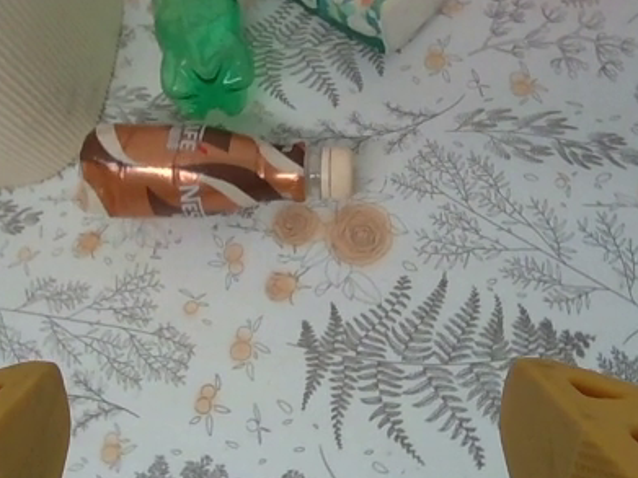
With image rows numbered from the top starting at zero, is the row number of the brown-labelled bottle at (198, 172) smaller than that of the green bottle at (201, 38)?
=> no
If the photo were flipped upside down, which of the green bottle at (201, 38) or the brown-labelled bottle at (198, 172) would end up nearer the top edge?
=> the brown-labelled bottle
